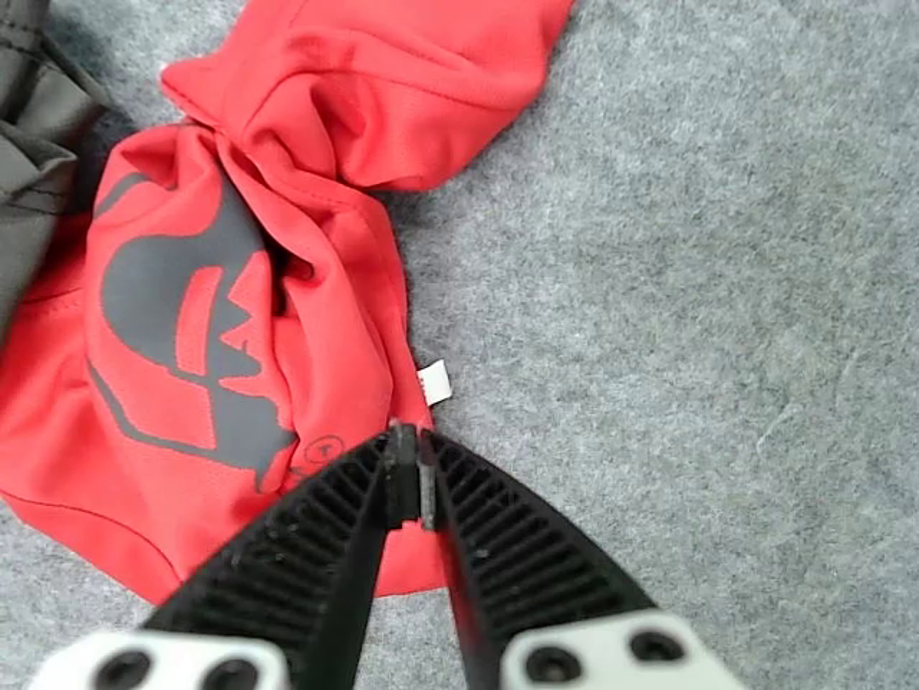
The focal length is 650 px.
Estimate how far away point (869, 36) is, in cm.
20.4
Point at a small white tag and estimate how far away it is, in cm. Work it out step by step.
Position in the image: (432, 381)
Edges: (429, 362), (441, 402)
Span in pixels = √((441 − 429)² + (402 − 362)²) = 42 px
True span ≈ 1.5 cm
Depth = focal length × true span ÷ span in pixels = 650 × 1.5 ÷ 42 = 23.2 cm
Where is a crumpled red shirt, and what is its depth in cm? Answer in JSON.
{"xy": [273, 288], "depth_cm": 17.7}
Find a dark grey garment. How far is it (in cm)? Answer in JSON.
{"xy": [36, 128], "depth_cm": 19.2}
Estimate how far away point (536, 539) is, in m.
0.096
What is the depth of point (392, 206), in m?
0.217
